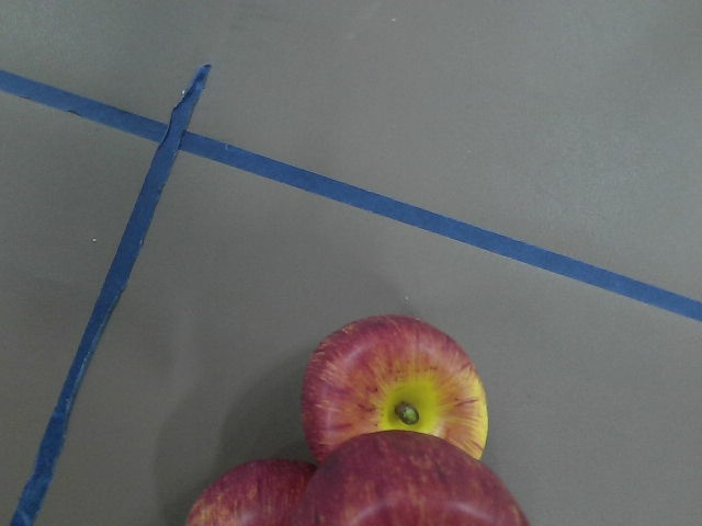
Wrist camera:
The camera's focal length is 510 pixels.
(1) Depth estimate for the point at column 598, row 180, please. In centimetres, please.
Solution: 26.4
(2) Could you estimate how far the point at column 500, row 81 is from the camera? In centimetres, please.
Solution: 26.7
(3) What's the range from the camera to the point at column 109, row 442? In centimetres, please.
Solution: 22.3
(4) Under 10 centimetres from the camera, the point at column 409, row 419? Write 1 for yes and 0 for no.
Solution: 0
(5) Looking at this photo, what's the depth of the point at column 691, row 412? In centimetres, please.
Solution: 25.2
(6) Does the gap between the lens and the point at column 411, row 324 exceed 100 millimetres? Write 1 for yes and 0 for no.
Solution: 1
